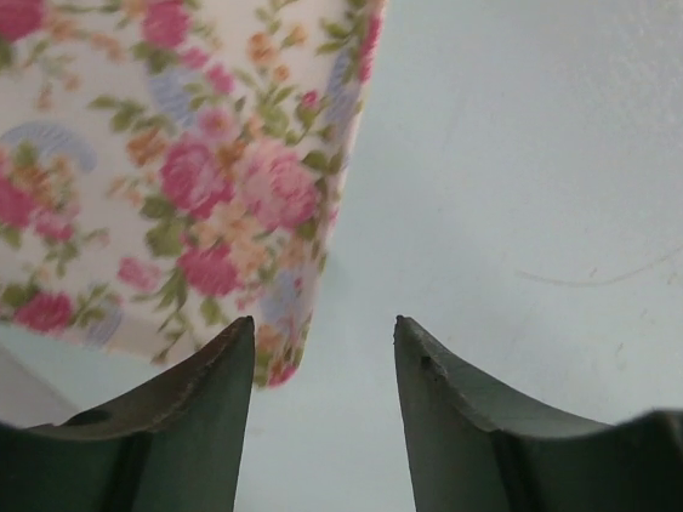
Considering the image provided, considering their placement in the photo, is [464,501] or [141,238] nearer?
[464,501]

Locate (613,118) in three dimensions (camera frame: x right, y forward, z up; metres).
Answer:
(0.092, 0.163, 0.047)

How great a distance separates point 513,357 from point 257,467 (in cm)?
15.1

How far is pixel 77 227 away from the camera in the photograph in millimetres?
206

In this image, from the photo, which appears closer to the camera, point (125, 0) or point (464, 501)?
point (464, 501)

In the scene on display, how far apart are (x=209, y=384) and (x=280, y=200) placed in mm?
109

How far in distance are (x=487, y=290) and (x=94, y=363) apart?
0.20 metres

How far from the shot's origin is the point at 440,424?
0.280ft

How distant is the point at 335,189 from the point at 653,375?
158mm

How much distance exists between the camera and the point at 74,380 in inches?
9.69

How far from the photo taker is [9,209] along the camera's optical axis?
20.6 cm

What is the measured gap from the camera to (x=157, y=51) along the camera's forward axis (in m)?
0.17

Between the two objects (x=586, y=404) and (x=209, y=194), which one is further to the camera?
(x=586, y=404)

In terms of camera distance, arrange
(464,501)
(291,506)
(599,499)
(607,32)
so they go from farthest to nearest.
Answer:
1. (291,506)
2. (607,32)
3. (464,501)
4. (599,499)

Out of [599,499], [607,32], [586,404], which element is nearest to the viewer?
[599,499]

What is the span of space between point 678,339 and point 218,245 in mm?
195

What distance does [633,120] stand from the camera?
16.3cm

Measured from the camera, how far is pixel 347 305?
20.7 cm

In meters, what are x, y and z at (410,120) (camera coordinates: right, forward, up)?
(0.025, 0.171, 0.048)

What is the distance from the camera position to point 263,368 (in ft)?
0.72

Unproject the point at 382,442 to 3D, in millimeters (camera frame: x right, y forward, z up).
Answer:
(21, 238, -95)

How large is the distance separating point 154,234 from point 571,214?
0.553ft

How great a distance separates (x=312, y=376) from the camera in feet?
0.74
